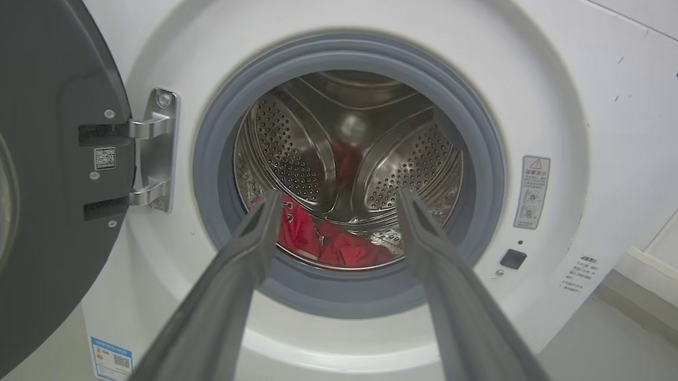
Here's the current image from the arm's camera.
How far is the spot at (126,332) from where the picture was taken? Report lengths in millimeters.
I'd estimate 425 mm.

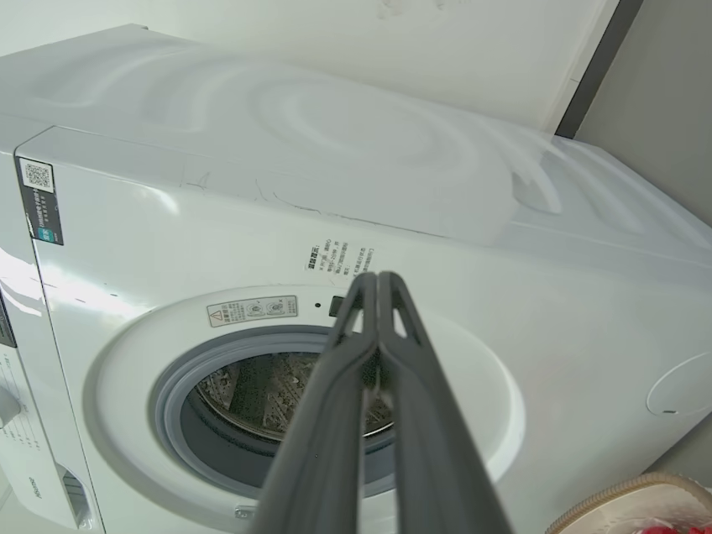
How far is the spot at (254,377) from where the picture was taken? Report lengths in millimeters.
I'd estimate 794 mm.

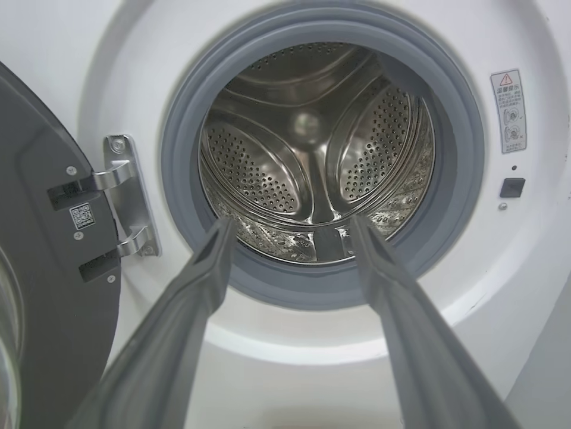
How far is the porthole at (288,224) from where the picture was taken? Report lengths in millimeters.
I'd estimate 764 mm.

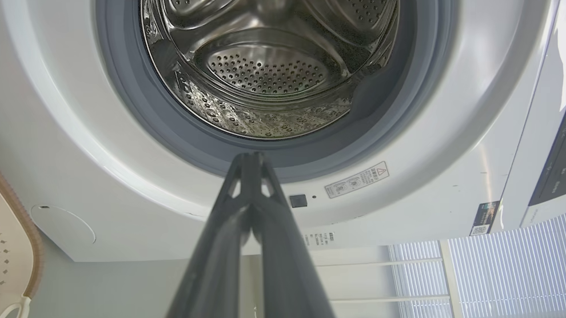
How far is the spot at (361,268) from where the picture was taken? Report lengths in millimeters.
I'd estimate 1934 mm.

